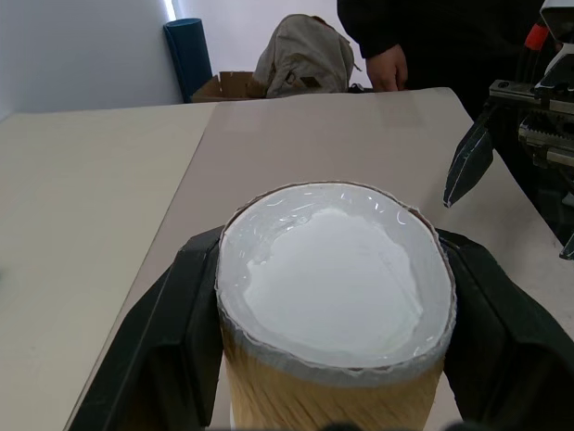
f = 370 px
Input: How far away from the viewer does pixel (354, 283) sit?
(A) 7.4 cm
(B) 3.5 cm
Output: A
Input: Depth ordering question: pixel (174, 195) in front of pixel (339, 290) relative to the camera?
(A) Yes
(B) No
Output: B
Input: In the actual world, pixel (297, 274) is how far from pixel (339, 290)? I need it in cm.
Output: 0.9 cm
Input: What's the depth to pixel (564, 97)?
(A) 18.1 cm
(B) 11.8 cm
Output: A
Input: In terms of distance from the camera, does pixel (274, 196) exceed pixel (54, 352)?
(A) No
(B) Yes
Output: A
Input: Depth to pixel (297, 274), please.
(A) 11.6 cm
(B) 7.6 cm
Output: B
